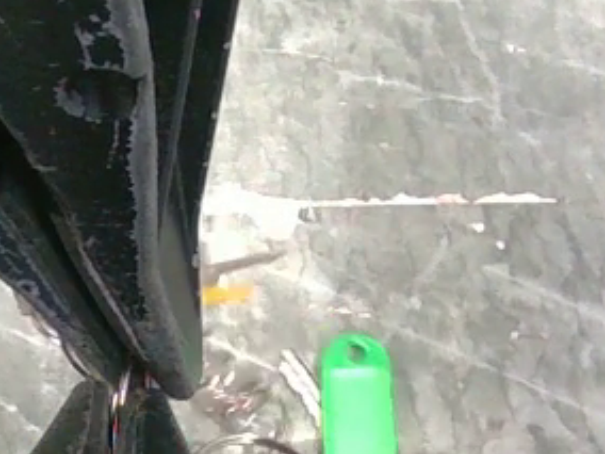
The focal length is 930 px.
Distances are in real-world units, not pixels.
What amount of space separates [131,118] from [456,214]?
8.91 inches

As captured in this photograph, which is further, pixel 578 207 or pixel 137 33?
pixel 578 207

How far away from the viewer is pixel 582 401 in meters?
0.302

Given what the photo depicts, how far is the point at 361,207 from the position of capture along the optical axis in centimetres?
31.0

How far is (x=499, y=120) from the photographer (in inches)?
12.33

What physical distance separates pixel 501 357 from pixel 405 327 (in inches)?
1.22

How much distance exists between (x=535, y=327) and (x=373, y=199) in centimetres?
6.5

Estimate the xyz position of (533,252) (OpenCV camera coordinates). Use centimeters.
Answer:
(7.2, 0.9, 30.8)

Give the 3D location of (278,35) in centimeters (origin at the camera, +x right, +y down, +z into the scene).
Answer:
(-0.9, -6.4, 31.7)

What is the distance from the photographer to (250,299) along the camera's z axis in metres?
0.306

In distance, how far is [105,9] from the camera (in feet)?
0.250

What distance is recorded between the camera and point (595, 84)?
314mm

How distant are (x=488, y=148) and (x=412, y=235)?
1.46 inches

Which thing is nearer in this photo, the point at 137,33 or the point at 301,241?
the point at 137,33

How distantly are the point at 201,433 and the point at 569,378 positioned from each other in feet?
0.386

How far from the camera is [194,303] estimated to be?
15.4 cm

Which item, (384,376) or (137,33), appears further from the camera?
(384,376)

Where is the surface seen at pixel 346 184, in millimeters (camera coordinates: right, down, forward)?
(13, -14, 311)

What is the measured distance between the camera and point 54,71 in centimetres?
8.4

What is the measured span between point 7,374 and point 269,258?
97mm

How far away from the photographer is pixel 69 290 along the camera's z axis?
4.85 inches
